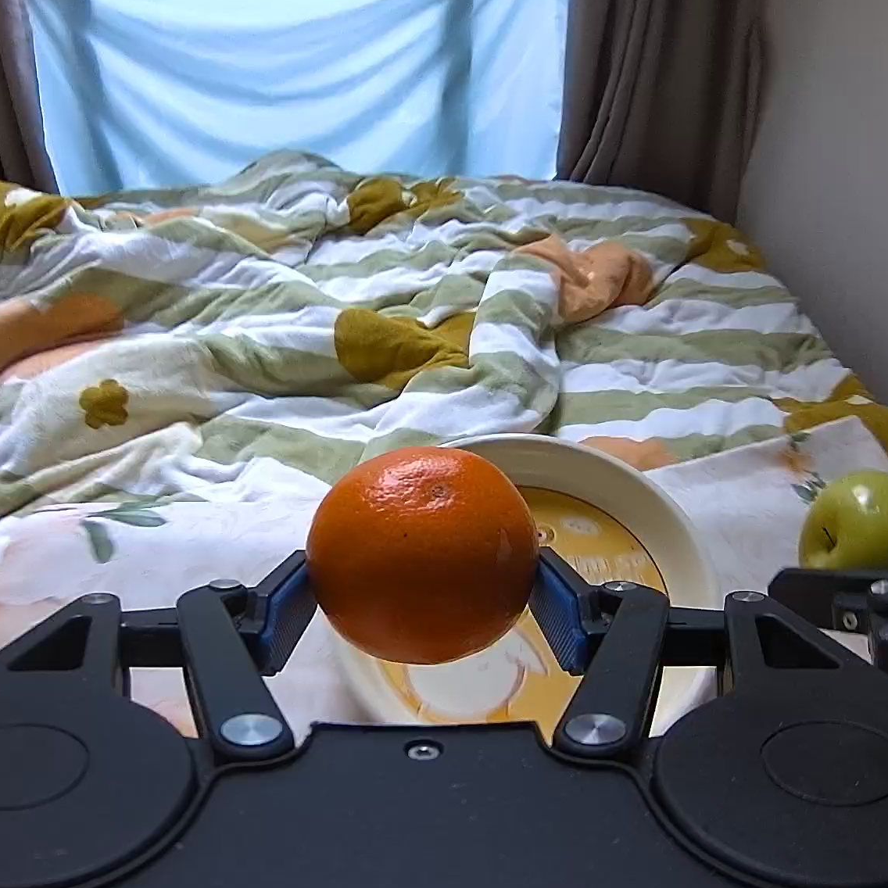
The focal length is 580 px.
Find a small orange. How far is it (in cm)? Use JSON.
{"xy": [420, 545], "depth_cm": 11.5}
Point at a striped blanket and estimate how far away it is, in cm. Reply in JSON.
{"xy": [91, 368], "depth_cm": 63.3}
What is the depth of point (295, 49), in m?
1.105
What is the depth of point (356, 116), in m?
1.236
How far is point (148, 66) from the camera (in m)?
1.071
